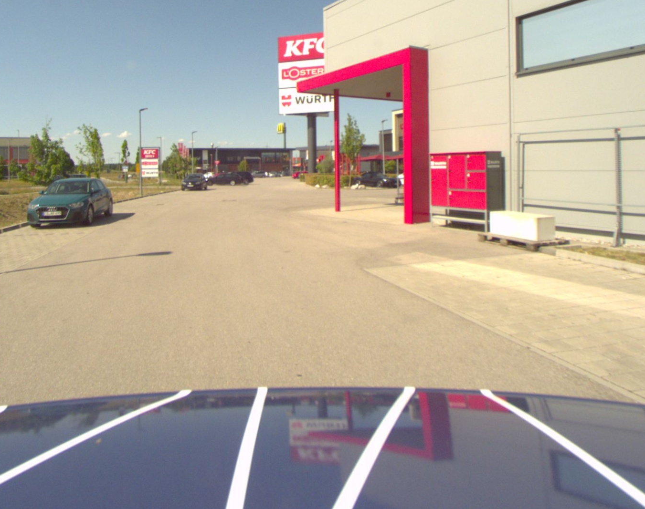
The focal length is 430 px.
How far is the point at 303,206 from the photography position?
57.3 ft

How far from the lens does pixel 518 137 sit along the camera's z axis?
9206mm

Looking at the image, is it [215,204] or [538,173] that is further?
[215,204]

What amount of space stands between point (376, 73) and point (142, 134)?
21510 millimetres

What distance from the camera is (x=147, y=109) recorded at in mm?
27083

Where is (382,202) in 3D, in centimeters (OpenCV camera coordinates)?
(245, -228, 1905)

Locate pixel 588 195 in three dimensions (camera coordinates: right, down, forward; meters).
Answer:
(4.71, -1.14, 8.48)

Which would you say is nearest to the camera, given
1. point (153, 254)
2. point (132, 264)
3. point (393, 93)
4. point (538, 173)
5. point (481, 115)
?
point (132, 264)

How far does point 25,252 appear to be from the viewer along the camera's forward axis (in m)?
8.96

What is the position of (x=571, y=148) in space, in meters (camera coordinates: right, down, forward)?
(4.54, -2.02, 8.53)

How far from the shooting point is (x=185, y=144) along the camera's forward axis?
63.1m

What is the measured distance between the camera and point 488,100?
953 cm

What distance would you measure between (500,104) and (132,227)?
10190mm

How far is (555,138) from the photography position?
8.62 meters

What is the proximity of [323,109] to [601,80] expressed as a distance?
4975cm

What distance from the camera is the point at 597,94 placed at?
7995 millimetres

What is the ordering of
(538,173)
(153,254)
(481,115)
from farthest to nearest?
1. (481,115)
2. (538,173)
3. (153,254)

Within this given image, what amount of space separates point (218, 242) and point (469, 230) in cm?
576

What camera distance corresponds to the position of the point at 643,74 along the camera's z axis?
745 cm

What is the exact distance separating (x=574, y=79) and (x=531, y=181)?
2.04 meters

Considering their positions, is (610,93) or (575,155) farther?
(575,155)

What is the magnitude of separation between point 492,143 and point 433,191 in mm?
1588

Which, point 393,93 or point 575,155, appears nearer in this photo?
point 575,155
